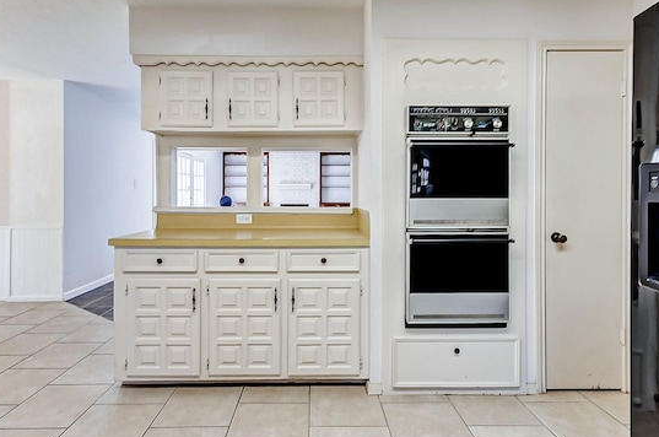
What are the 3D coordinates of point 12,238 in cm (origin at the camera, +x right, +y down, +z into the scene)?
(-334, 21, 460)

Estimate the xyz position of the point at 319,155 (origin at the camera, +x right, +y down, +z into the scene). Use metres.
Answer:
(-0.07, -0.48, 3.26)

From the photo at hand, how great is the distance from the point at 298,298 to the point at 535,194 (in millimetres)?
1500

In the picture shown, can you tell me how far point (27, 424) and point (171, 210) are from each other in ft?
5.03

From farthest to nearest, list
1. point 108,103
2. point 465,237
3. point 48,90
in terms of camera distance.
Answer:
1. point 108,103
2. point 48,90
3. point 465,237

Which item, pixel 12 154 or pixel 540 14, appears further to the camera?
pixel 12 154

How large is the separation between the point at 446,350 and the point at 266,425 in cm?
105

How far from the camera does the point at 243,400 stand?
7.89 feet

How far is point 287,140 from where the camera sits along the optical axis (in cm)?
320

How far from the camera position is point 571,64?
94.7 inches

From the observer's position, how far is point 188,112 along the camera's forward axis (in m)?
2.92

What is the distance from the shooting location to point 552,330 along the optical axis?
2455 mm

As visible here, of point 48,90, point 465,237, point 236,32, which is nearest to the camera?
point 465,237

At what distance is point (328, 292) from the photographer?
250 cm

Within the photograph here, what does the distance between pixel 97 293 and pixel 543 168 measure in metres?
4.83

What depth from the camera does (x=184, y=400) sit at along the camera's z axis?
2.41 meters

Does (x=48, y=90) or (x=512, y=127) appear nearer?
(x=512, y=127)

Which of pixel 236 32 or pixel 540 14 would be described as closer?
pixel 540 14

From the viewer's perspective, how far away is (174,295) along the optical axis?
8.28 feet

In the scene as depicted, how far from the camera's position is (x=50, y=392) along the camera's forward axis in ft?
8.23

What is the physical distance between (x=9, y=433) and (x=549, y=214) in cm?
300

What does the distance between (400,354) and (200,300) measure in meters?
1.20

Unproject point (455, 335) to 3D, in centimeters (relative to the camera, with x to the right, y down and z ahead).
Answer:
(72, 67, 241)
